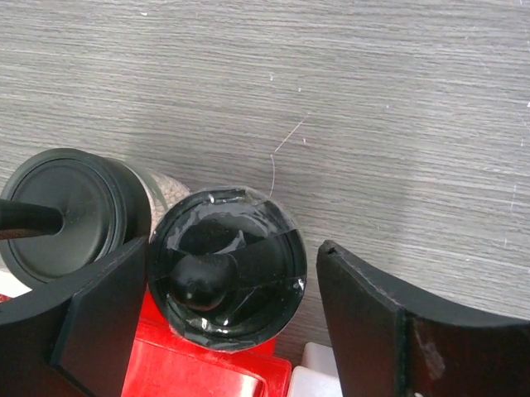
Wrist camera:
Query: Is the round black lid near (228,264) less than 50 mm from where the fingers end? (Y/N)
Result: Y.
Query: Relative to the gripper, how far over to the left or right is the shaker near (84,202) (millimeters)? Roughly is fine. Number only. Count right as positive.
Result: -58
Query: fingertips to the shaker near (84,202), forward component along the tool axis only (millimeters)? Roughly is fine. Number only.
Result: 10
